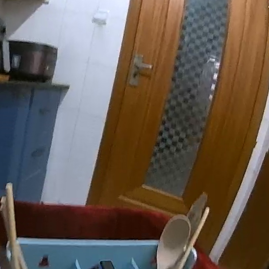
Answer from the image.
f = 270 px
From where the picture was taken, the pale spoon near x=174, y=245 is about 0.27 m away.
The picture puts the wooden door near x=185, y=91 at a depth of 1.53 m.
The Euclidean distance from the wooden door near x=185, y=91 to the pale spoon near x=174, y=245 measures 1.34 m.
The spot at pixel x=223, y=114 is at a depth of 1.52 m.
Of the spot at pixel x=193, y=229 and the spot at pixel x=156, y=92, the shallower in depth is the spot at pixel x=193, y=229.
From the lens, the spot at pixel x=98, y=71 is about 1.55 m away.
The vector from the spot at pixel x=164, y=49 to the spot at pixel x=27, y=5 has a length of 0.87 m.
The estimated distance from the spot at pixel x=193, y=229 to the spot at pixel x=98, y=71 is 1.37 m.
